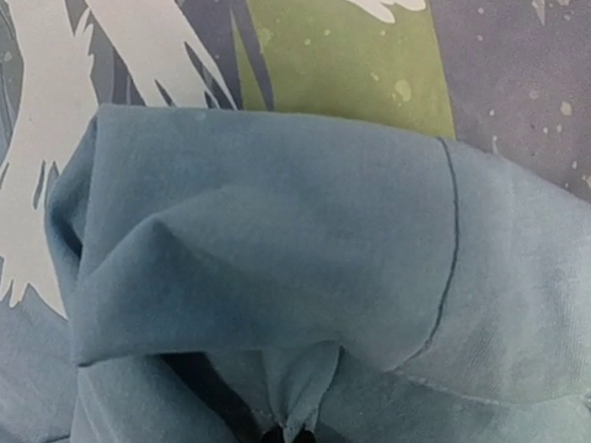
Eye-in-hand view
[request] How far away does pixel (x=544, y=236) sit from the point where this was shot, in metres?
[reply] Maybe 0.069 m.
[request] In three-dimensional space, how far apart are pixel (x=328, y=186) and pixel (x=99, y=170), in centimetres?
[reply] Approximately 4.2 cm.
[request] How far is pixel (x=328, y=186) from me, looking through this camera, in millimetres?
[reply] Roughly 69 mm.
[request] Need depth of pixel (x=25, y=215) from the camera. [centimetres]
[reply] 10.3 cm from the camera.
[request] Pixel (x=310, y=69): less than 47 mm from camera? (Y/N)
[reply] N
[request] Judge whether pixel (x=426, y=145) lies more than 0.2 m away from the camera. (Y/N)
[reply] N
